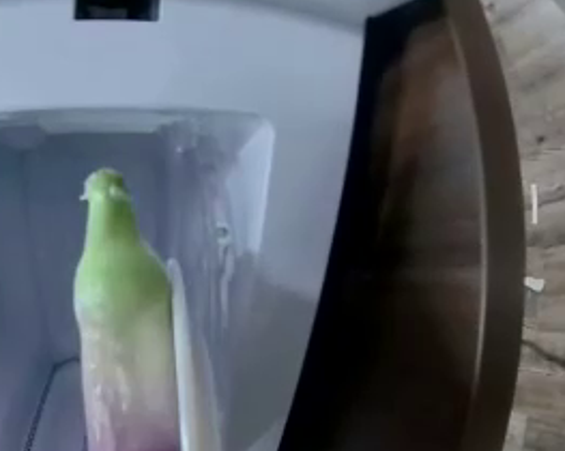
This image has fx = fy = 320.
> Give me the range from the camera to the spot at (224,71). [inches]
3.9 in from the camera.
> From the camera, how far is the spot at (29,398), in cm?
Roughly 23.6 cm from the viewpoint.
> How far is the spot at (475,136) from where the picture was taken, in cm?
Depth: 9.8 cm.
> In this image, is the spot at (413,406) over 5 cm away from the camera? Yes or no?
yes
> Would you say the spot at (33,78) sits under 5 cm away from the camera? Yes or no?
no
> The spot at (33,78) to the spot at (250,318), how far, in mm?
Just about 114 mm.
